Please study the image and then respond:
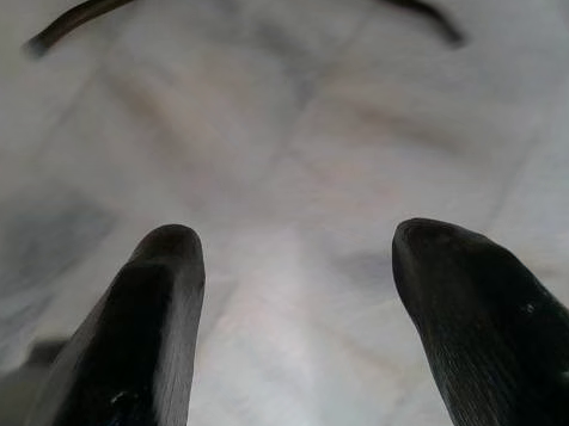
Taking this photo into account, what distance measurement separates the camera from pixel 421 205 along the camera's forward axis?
76.2cm

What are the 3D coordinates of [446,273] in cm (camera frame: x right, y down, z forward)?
(2.6, 1.0, 7.9)

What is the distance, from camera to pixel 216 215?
2.173 ft

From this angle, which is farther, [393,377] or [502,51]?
[502,51]

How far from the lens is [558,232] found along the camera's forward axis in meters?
0.810

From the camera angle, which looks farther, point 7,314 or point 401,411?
point 401,411

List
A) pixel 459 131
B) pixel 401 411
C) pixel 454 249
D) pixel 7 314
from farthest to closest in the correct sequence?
pixel 459 131 > pixel 401 411 > pixel 7 314 > pixel 454 249

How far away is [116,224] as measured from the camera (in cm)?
63.5

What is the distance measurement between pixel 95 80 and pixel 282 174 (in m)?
0.316

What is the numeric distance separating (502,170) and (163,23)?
594 millimetres

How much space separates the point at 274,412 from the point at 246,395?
4.3 centimetres

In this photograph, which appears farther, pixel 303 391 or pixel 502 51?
pixel 502 51

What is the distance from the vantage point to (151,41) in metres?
0.723

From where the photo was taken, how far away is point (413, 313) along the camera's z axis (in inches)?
3.79

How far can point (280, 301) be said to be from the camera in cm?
66.4

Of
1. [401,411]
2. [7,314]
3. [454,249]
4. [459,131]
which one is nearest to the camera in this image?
[454,249]

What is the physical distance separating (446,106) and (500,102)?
0.097 metres

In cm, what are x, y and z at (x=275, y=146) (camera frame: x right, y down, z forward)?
(-1.4, -9.8, 70.4)

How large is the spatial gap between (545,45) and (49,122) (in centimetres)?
82.1

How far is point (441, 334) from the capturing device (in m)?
0.081

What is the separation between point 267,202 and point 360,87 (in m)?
0.251

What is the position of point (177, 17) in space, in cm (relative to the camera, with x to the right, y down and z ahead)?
(-16.8, -30.7, 73.7)

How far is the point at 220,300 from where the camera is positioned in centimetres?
64.8
